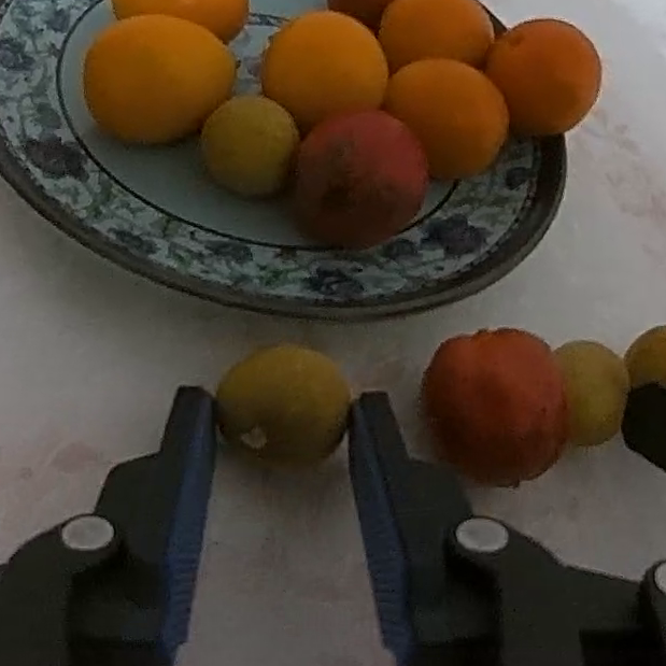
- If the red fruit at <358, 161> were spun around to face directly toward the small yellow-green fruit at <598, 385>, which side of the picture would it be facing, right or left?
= right
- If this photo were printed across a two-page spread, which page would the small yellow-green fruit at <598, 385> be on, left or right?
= right
